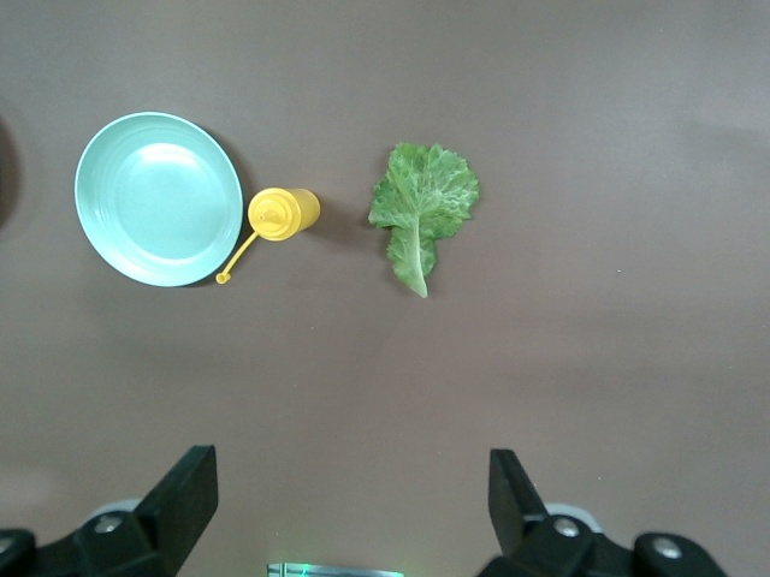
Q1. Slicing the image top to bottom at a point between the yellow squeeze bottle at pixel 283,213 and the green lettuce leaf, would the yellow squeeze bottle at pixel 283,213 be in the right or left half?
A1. Left

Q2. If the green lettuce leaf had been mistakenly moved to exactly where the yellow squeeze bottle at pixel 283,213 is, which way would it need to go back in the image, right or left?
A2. Right

